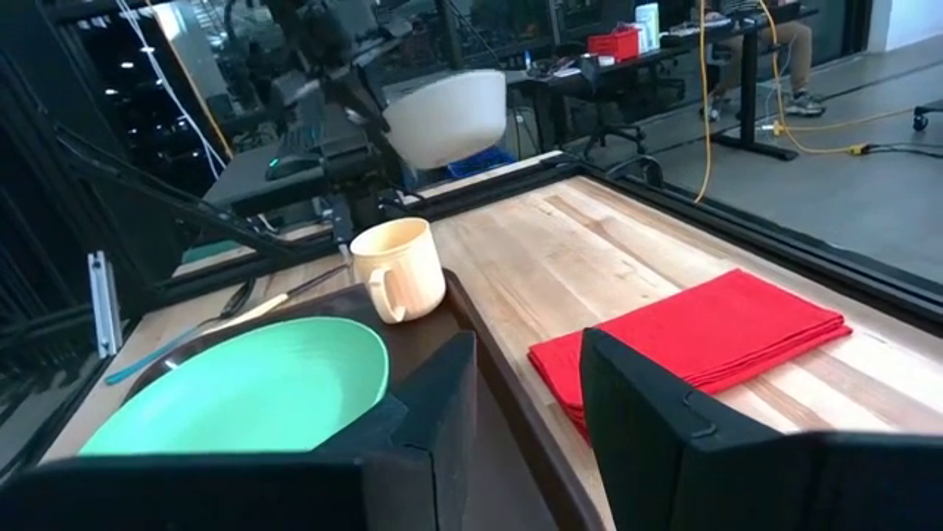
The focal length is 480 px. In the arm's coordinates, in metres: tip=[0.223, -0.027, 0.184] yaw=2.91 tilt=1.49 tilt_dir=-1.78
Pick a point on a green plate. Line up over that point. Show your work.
Green plate: pixel (263, 396)
Going straight down, the gripper lands: below the picture
Offset right in the picture ≈ -0.270 m
Offset up in the picture ≈ 0.265 m
Picture right, in the arm's axes = (cos(yaw), sin(yaw)) = (cos(2.91), sin(2.91)) = (-0.973, 0.230)
Picture up, in the arm's axes = (-sin(yaw), cos(yaw)) = (-0.230, -0.973)
Move = offset right × picture right + offset up × picture up = -0.270 × (-0.973, 0.230) + 0.265 × (-0.230, -0.973) = (0.202, -0.320) m
Target = tip + move = (0.223, -0.027) + (0.202, -0.320) = (0.425, -0.347) m
Length of the move = √(0.202² + (-0.320)²) = 0.378 m
Lined up before moving (within 0.02 m)? 0.378 ≥ 0.02, so no
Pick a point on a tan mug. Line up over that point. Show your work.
Tan mug: pixel (398, 266)
Going straight down, the gripper lands: below the picture
Offset right in the picture ≈ -0.124 m
Offset up in the picture ≈ 0.341 m
Picture right, in the arm's axes = (cos(yaw), sin(yaw)) = (cos(2.91), sin(2.91)) = (-0.973, 0.230)
Picture up, in the arm's axes = (-sin(yaw), cos(yaw)) = (-0.230, -0.973)
Move = offset right × picture right + offset up × picture up = -0.124 × (-0.973, 0.230) + 0.341 × (-0.230, -0.973) = (0.042, -0.360) m
Target = tip + move = (0.223, -0.027) + (0.042, -0.360) = (0.265, -0.387) m
Length of the move = √(0.042² + (-0.360)²) = 0.362 m
Lined up before moving (within 0.02 m)? 0.362 ≥ 0.02, so no
